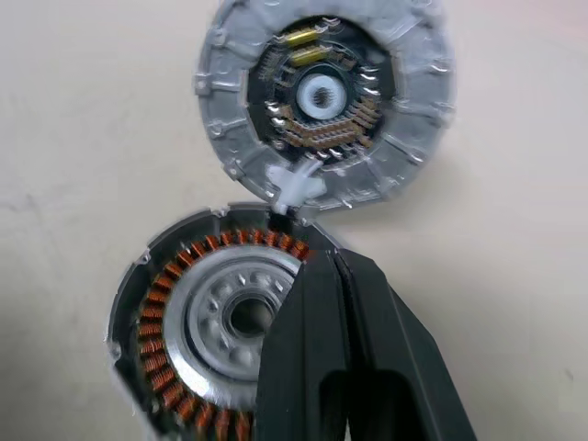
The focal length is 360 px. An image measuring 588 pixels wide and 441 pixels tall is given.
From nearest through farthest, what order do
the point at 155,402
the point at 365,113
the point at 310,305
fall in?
the point at 310,305 < the point at 155,402 < the point at 365,113

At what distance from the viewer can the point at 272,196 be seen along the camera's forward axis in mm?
143

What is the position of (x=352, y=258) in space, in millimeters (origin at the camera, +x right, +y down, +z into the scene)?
(14, 8, 83)

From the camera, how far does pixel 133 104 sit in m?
0.20

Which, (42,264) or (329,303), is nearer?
(329,303)

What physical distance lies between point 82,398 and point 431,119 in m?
0.16

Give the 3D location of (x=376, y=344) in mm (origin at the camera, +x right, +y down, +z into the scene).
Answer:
(15, 21, 61)

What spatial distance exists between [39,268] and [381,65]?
15.5 cm

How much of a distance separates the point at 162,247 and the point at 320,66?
86mm

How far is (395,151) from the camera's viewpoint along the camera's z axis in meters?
0.13

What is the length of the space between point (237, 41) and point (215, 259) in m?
0.08

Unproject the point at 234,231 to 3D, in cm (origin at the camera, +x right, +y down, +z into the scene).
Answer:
(-2.2, 0.4, 14.5)

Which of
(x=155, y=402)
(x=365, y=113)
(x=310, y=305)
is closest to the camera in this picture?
(x=310, y=305)

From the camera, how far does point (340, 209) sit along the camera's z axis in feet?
0.47

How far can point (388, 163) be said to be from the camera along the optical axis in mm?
136

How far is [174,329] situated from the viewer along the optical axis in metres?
0.12

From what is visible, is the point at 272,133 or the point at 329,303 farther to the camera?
the point at 272,133

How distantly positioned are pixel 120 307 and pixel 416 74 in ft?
0.41

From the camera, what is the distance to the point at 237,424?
0.11 metres

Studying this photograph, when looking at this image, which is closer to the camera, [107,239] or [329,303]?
[329,303]

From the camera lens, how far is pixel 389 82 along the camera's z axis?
127mm

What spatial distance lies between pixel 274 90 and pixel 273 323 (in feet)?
0.30

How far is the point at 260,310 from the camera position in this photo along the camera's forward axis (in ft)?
0.42
